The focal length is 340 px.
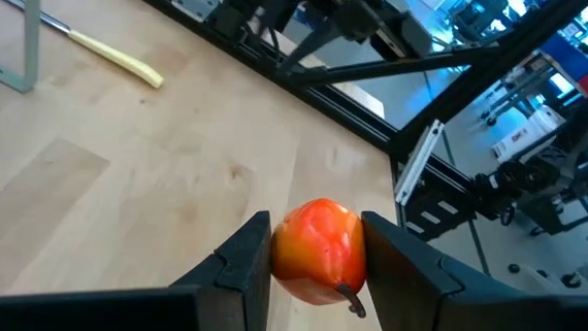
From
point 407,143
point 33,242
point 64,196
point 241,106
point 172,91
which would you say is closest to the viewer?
point 33,242

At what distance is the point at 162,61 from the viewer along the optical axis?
0.430 metres

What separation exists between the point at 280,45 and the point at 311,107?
13.1 cm

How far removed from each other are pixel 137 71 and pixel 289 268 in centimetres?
36.7

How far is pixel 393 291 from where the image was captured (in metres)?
0.082

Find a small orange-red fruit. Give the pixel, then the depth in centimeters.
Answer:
(317, 253), 8.8 centimeters

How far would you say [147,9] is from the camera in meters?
0.475

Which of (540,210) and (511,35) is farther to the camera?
(540,210)

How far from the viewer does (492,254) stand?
2.477 meters

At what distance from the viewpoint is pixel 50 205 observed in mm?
255

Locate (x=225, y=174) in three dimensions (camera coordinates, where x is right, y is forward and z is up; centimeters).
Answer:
(-7.8, 37.6, -1.0)

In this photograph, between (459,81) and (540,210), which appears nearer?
(459,81)

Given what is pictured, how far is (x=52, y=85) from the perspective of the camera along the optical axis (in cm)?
31.9

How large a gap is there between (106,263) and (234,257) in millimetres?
231

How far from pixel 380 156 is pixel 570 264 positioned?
3629 millimetres

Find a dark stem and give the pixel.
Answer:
(352, 302)

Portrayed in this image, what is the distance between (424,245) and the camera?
8.0 cm

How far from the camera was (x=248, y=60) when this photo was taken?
530 mm

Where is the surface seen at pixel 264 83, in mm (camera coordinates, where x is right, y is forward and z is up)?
(-47, 534, 132)
